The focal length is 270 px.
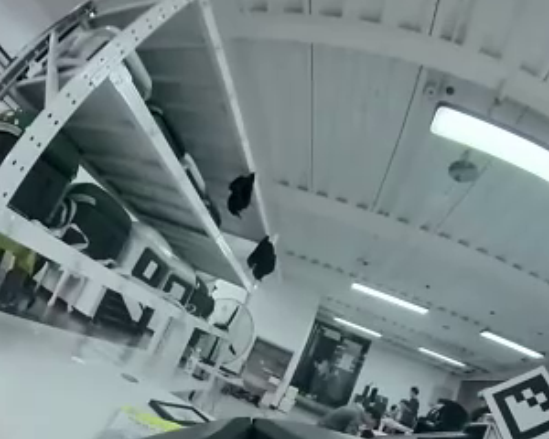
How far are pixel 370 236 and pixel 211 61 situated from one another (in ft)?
9.927

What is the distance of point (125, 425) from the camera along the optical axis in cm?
35.3

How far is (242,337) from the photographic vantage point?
294.9 cm

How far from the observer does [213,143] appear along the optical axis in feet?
4.674

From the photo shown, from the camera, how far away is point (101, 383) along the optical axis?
50.8cm

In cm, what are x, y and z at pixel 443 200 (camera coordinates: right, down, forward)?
(158.8, -23.5, 248.2)

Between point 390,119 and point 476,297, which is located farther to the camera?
point 476,297

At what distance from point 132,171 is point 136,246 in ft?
1.023

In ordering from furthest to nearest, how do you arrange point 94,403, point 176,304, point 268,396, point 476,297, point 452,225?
1. point 268,396
2. point 476,297
3. point 452,225
4. point 176,304
5. point 94,403

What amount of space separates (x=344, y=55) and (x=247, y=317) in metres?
2.618

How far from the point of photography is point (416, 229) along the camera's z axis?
2.984 meters

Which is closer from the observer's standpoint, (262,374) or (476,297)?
(476,297)

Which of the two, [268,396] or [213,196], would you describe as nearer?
[213,196]

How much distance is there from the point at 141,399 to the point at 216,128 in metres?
1.169

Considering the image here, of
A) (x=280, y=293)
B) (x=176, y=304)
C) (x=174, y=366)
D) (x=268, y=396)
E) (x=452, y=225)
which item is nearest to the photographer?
(x=176, y=304)

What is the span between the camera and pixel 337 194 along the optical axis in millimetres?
3174

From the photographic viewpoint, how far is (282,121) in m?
2.569

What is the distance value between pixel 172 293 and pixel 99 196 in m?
0.706

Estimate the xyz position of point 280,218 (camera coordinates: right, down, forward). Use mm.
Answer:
(96, -17, 4129)

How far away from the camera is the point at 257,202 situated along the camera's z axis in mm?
1749

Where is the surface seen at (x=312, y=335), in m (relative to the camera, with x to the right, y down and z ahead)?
(0.788, 2.297, 5.197)

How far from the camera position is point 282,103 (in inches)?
93.90

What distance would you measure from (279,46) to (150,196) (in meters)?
1.462
